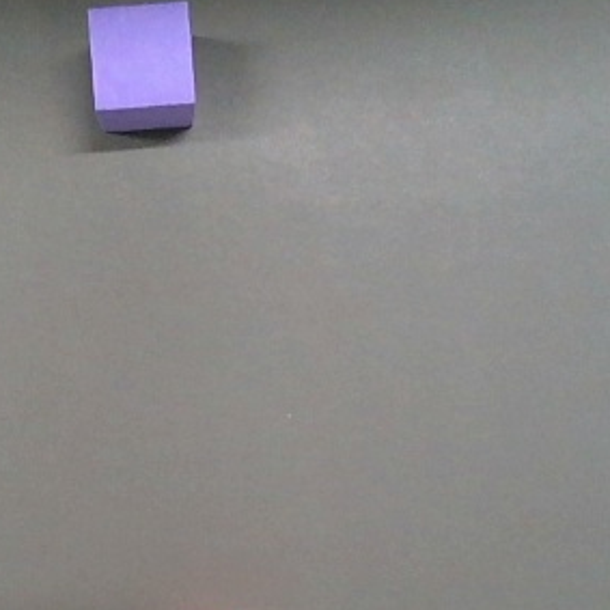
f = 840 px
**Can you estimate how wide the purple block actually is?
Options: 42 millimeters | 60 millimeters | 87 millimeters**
60 millimeters

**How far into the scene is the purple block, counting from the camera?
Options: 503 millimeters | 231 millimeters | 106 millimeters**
503 millimeters

